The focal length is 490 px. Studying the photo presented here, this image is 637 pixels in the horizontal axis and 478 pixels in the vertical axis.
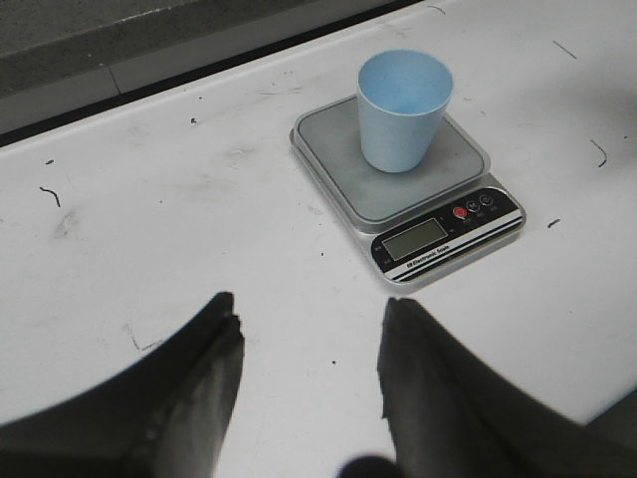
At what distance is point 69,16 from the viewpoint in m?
0.47

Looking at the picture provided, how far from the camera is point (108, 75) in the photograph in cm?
51.5

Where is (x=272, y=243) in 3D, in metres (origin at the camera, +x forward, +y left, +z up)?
(0.439, 0.042, -0.024)

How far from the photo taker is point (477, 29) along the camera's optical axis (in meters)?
0.62

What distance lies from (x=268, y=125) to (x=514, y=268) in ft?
0.93

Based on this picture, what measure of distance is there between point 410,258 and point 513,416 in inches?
13.23

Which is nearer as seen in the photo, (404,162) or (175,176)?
(404,162)

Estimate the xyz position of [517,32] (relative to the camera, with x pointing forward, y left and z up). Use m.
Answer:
(0.613, -0.247, 0.230)

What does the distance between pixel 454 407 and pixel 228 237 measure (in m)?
0.38

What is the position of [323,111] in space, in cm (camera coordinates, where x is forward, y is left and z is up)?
(48.1, -0.5, 10.4)

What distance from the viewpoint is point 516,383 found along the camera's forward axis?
36.4cm

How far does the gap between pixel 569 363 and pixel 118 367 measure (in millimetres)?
344

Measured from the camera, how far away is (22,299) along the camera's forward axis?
409 mm

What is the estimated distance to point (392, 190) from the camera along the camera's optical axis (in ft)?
1.40

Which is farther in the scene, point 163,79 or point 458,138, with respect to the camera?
point 163,79

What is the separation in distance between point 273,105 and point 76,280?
0.875ft

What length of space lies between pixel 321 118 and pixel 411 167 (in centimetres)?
10.4

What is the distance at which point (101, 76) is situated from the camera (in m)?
0.51

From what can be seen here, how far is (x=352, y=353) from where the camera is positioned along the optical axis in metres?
0.38

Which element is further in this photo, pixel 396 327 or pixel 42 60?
pixel 42 60

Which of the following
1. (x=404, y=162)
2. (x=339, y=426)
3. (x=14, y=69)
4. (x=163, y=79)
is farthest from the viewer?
(x=163, y=79)

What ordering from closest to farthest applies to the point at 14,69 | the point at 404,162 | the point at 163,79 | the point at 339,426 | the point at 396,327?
the point at 396,327
the point at 339,426
the point at 404,162
the point at 14,69
the point at 163,79

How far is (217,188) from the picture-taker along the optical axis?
1.559ft
